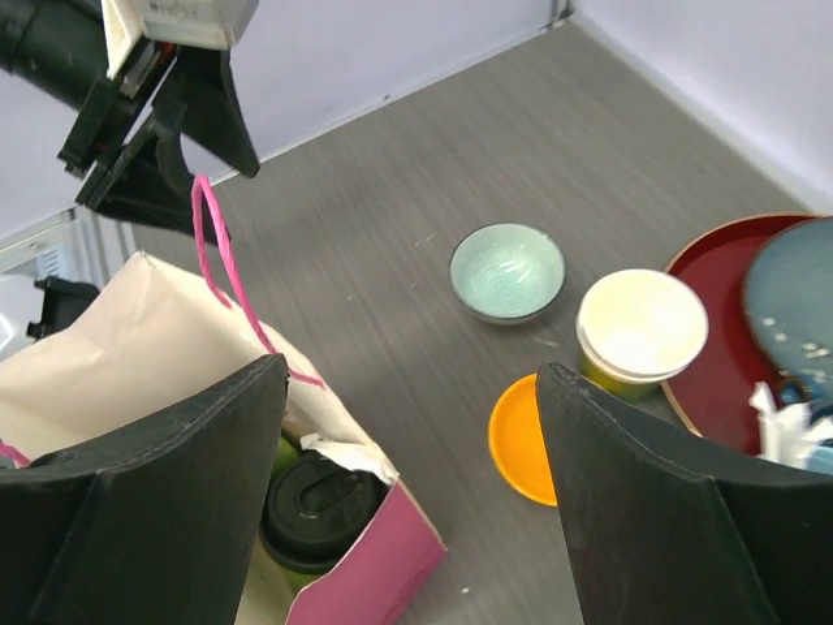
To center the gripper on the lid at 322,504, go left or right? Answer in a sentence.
Horizontally, the lid at 322,504 is offset from the gripper to the left.
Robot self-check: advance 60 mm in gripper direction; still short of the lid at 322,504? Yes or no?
no
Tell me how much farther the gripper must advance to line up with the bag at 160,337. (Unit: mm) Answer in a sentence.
Moving straight along its axis, the tool tip reaches the level of the bag at 160,337 after 109 mm.
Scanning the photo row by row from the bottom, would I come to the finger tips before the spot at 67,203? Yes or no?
Yes.
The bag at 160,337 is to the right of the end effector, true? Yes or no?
no
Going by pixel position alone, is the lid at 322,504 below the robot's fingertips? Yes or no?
Yes.
